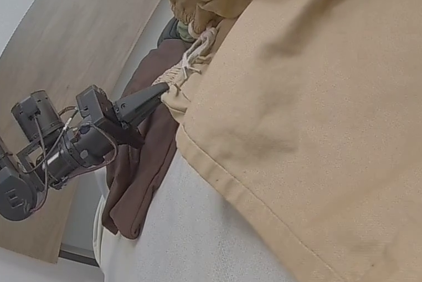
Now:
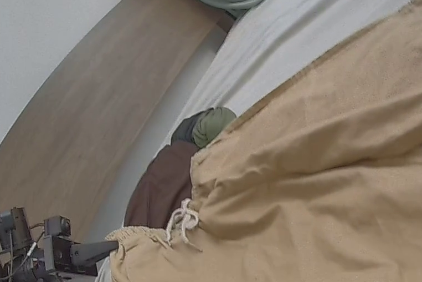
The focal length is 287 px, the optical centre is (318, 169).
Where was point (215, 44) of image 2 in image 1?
out of view
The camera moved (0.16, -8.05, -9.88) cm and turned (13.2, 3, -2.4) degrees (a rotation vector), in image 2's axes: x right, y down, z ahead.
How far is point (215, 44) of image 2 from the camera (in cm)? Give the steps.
In image 1: out of view, so can't triangulate
Depth by eye ≈ 133.2 cm
